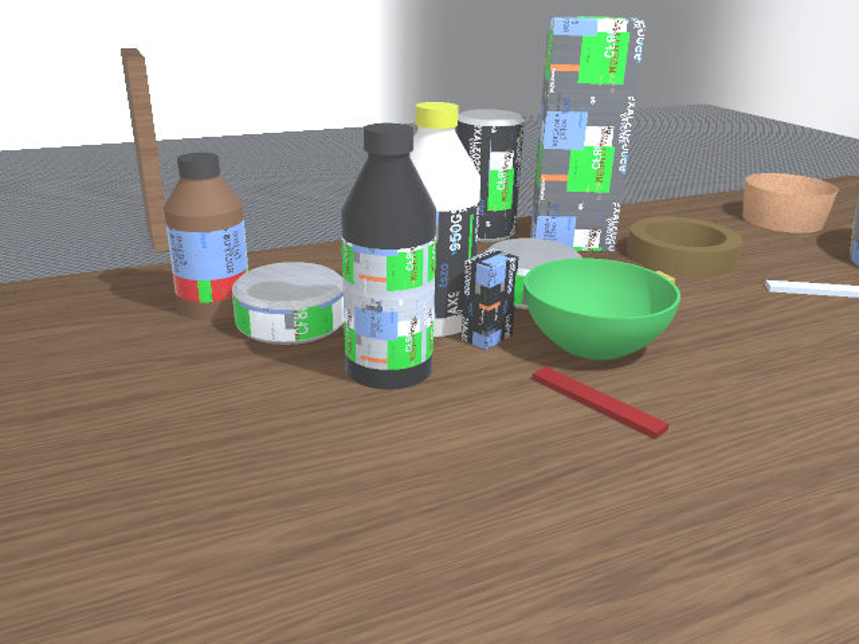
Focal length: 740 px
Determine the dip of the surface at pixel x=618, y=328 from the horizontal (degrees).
81
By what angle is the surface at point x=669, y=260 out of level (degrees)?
90
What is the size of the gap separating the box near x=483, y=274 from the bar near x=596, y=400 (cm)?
4.9
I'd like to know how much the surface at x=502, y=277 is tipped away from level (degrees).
90
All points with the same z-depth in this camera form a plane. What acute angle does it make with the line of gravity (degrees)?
26
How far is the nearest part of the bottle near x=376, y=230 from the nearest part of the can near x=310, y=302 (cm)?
3.3
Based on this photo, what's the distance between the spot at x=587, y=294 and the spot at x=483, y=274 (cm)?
11.1
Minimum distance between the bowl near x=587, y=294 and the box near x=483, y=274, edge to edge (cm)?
0.5
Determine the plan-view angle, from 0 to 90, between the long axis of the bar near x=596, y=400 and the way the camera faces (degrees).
44
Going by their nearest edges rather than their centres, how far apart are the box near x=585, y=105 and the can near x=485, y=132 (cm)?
1.5
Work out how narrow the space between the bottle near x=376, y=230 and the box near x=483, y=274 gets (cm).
3.7
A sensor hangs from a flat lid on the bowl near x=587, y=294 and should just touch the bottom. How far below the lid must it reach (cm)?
4.4
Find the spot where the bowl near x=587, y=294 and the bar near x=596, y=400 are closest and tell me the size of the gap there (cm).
2.2
